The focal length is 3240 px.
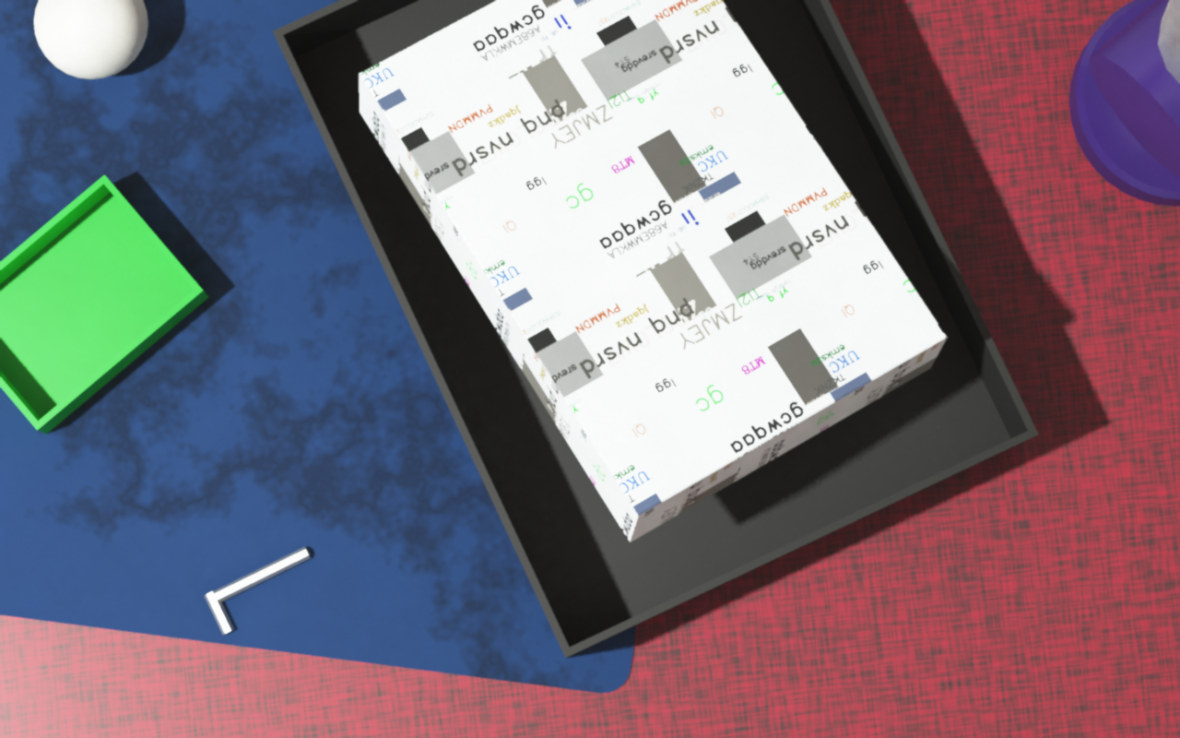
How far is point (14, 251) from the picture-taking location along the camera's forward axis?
1.91m

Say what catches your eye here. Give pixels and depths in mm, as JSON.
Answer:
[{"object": "tray", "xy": [85, 303], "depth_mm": 1935}, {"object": "ball", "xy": [90, 34], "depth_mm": 1888}]

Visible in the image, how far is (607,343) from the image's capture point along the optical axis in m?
1.79

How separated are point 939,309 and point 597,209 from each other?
0.24 metres

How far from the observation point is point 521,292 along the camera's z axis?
1.80 meters

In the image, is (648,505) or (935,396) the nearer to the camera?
(648,505)

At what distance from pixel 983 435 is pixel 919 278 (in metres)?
0.10

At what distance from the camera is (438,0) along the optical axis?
6.406 feet

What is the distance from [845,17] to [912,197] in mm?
140

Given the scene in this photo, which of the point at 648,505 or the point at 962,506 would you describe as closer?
the point at 648,505

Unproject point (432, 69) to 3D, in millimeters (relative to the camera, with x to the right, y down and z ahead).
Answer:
(-89, -170, 1834)

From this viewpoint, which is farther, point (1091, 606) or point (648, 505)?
point (1091, 606)

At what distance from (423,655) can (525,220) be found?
0.28 meters

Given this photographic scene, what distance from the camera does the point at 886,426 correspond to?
6.331 feet

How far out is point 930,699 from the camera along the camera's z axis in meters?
1.92

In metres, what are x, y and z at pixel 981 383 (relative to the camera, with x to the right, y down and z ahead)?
(0.234, 0.009, 1.932)

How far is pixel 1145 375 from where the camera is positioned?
1.94 meters

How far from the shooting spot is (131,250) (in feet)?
6.36
